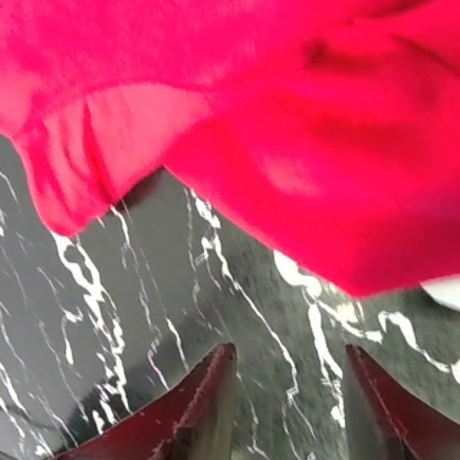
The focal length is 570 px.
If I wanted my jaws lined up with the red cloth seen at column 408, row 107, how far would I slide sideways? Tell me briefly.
Best guess: 2.6 centimeters to the right.
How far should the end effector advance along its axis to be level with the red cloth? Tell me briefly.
2.6 centimeters along the approach axis.
